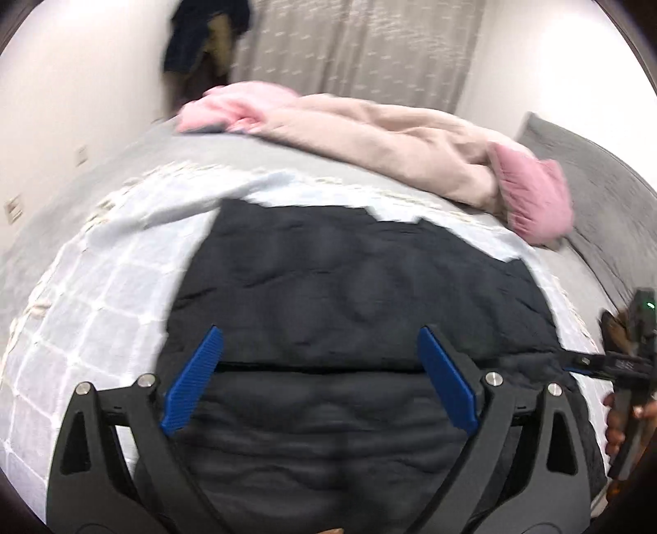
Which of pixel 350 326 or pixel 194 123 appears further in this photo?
pixel 194 123

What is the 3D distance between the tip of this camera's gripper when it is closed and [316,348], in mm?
84

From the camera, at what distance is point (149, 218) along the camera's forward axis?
300 millimetres

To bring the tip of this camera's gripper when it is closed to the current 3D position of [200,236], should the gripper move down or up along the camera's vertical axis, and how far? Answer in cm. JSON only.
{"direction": "up", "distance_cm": 7.1}

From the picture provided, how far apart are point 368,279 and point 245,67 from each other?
2.176 meters

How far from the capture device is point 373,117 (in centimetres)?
79.6

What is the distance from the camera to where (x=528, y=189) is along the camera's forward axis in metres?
0.667

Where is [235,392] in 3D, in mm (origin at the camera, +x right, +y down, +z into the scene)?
(-64, 99, 168)

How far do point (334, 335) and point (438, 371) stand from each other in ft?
0.442

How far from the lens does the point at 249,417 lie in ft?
0.519

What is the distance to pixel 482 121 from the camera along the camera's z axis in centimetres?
173.5

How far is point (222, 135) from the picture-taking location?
67.9cm

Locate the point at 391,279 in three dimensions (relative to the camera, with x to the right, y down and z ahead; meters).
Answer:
(0.078, 0.018, 0.271)

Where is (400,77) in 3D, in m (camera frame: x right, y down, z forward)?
(0.723, -1.661, 1.734)

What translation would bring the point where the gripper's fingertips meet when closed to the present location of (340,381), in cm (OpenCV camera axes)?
(1.6, 6.1, 5.9)

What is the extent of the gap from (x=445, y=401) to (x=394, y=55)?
246.6 centimetres

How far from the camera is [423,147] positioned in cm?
70.9

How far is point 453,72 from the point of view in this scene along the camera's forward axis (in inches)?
65.61

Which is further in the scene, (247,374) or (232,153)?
(232,153)

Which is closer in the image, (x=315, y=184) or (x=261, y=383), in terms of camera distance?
(x=261, y=383)

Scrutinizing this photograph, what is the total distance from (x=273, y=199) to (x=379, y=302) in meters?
0.277

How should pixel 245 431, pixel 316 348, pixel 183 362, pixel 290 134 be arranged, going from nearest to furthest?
pixel 183 362, pixel 245 431, pixel 316 348, pixel 290 134

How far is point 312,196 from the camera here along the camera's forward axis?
48.4cm

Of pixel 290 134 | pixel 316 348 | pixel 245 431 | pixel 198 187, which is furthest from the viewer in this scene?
pixel 290 134

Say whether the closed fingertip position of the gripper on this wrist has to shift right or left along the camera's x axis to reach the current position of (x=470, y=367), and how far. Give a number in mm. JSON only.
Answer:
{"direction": "right", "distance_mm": 55}

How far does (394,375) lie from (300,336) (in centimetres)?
9.0

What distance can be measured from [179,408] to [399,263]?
271 millimetres
